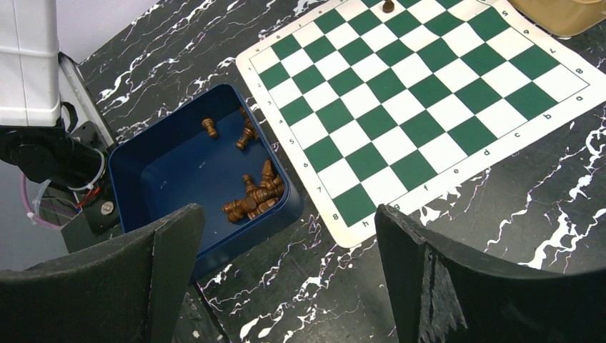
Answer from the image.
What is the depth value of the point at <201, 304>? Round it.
34 centimetres.

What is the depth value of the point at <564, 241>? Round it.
28 centimetres.

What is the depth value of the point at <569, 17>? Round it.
34 centimetres.

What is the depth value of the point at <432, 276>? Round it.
9 centimetres.

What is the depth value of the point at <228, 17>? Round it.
52 centimetres.

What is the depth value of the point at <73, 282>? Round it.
7 centimetres.

